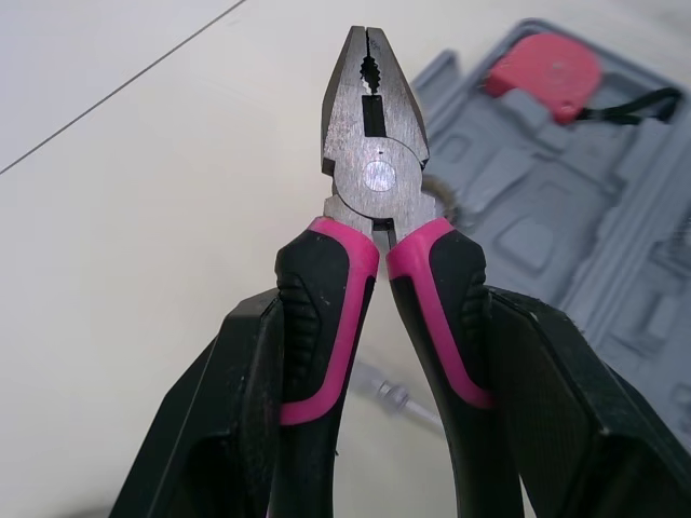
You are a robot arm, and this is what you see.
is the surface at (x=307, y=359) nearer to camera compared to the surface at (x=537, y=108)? yes
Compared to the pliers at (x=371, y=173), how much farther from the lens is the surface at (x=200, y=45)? ~21.3 cm
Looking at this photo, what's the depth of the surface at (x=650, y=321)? ~20.7 cm
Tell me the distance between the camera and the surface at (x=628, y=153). ~24.3 cm
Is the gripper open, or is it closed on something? Closed on an object
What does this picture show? A gripper holds pliers with black and pink handles above a pale surface, with a grey molded tool case and a red tape measure in the background.
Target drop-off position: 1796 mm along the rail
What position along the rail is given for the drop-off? The drop-off position is 1796 mm along the rail.
